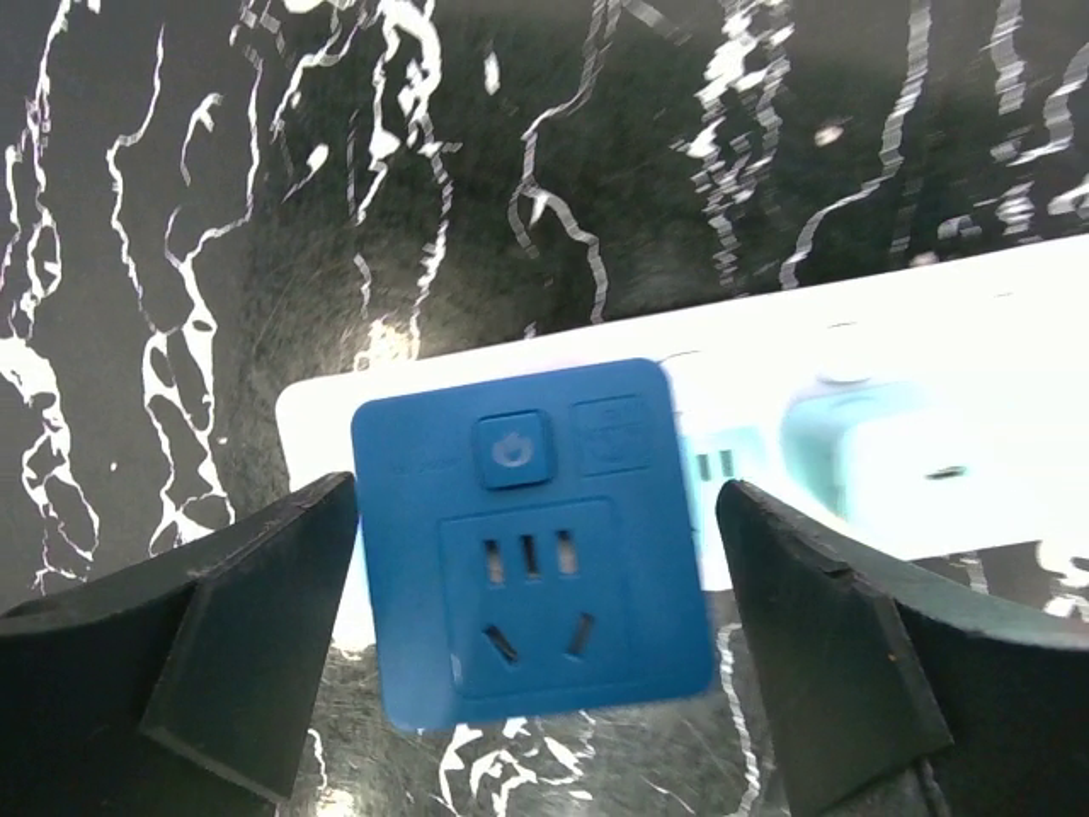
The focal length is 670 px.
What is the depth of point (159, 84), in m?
0.205
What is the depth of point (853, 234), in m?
0.199
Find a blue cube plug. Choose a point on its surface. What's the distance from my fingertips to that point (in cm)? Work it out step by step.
Where the fingertips would meet: pixel (538, 501), depth ≈ 14.9 cm
Blue cube plug: pixel (535, 574), depth ≈ 12.1 cm
Forward = object depth − fingertip depth = 12.1 − 14.9 = -2.8 cm
Right of the fingertips ≈ 0.0 cm
Down from the fingertips ≈ 1.0 cm
Distance = √(forward² + right² + down²) = √((-2.8)² + 0.0² + 1.0²) = 3.0 cm
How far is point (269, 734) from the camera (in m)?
0.104
